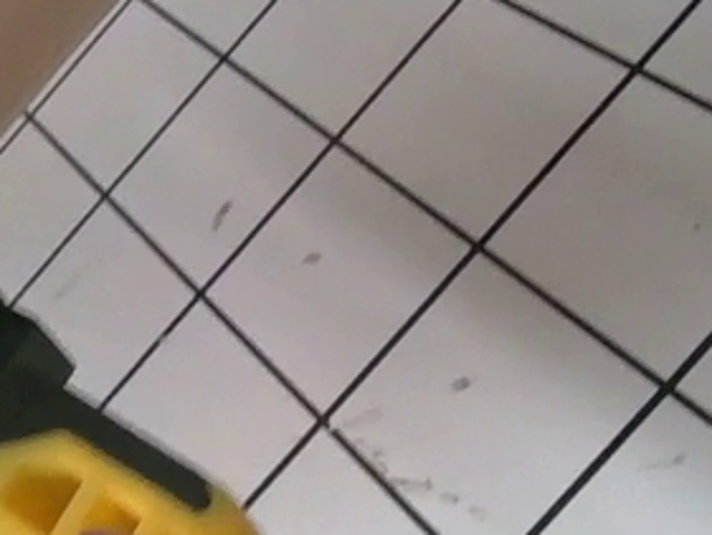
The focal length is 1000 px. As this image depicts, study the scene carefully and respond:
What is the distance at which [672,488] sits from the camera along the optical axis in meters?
0.364

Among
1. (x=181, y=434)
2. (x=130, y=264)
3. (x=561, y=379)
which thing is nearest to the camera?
(x=561, y=379)

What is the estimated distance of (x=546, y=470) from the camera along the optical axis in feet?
1.263

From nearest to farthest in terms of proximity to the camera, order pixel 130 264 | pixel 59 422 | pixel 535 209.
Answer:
pixel 59 422 → pixel 535 209 → pixel 130 264

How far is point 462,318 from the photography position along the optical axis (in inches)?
16.76

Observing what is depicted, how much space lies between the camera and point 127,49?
23.22 inches

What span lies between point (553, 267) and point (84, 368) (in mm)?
241

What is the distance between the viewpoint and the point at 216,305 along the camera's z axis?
0.484m

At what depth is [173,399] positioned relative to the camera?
18.58 inches

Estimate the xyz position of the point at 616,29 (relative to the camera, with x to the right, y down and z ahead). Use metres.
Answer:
(0.112, -0.103, 0.451)

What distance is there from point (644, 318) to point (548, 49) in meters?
0.138

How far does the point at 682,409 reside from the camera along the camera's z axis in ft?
1.227

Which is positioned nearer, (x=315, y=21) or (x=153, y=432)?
(x=153, y=432)

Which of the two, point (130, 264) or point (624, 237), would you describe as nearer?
point (624, 237)

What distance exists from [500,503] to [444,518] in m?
0.023

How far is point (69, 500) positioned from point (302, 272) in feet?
1.061

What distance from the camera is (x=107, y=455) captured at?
0.478ft

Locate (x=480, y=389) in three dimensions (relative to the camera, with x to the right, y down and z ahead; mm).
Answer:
(49, 49, 410)

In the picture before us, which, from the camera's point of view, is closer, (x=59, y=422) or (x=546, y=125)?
(x=59, y=422)

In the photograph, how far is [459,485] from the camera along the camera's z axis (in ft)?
1.299

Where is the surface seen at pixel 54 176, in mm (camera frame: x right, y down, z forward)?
(-177, -53, 573)

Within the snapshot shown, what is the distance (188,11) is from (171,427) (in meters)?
0.251

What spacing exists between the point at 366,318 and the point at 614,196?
0.115m
